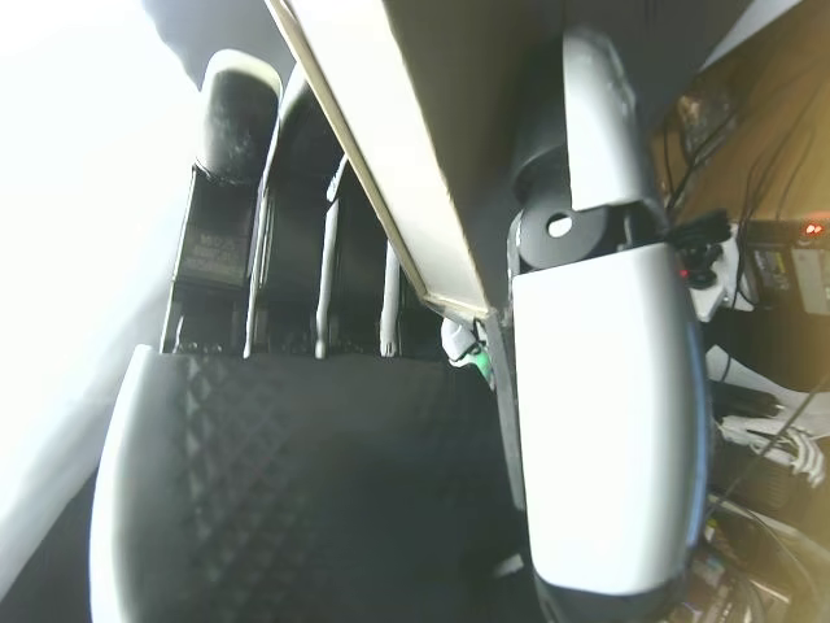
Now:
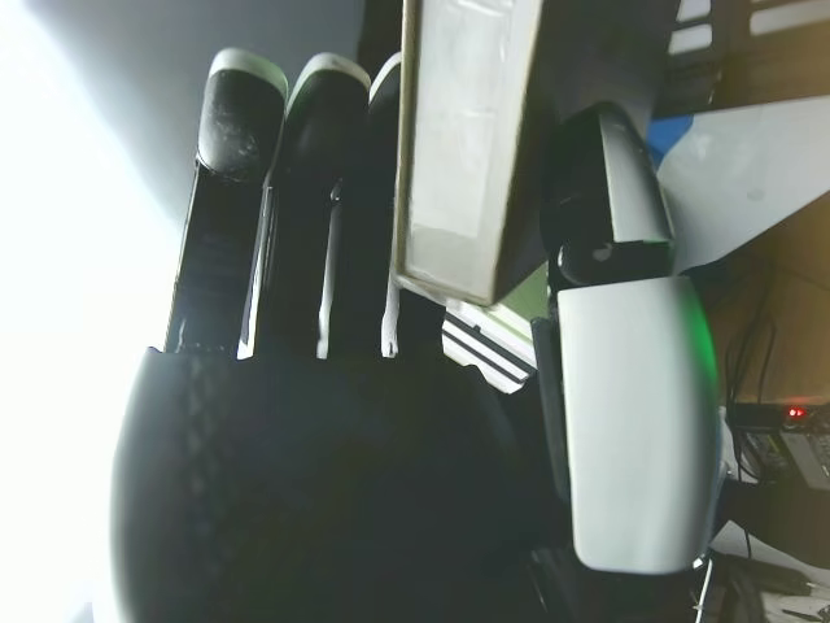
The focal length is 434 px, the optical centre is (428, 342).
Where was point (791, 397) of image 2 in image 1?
[812, 213]
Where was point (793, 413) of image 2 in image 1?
[810, 229]
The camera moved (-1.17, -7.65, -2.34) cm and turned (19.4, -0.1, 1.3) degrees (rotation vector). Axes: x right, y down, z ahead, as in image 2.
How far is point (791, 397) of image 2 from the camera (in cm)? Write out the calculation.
Same point in image 1: (812, 213)
Lens distortion: too large to triangulate
Depth by eye ≈ 66.4 cm
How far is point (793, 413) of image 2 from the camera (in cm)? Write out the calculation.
Same point in image 1: (810, 229)
Lens distortion: too large to triangulate
Depth by eye ≈ 65.9 cm
